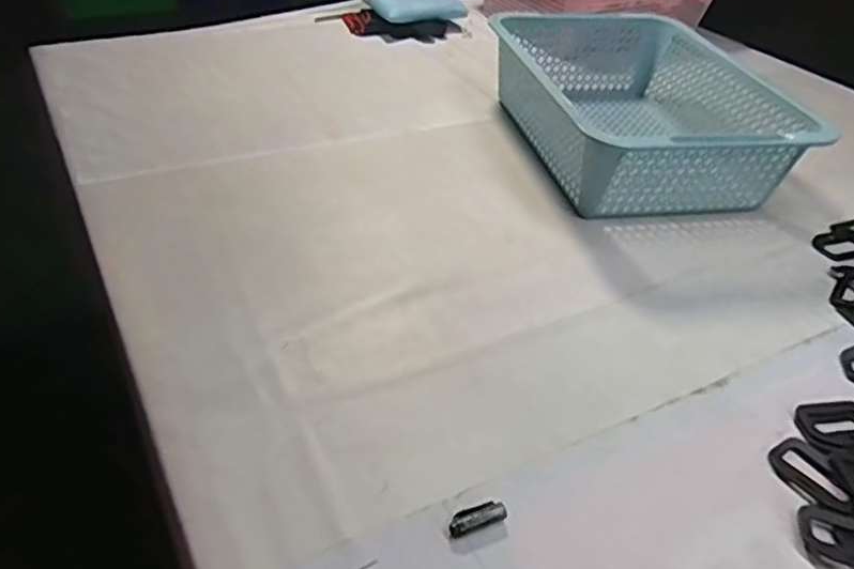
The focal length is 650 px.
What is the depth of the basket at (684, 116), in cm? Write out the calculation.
Edges: (517, 126), (831, 126)
Physical span ≈ 41.5 cm
Apparent span = 831 - 517 = 314 px
Depth = focal length · physical span / apparent span = 650 · 41.5 / 314 = 85.9 cm
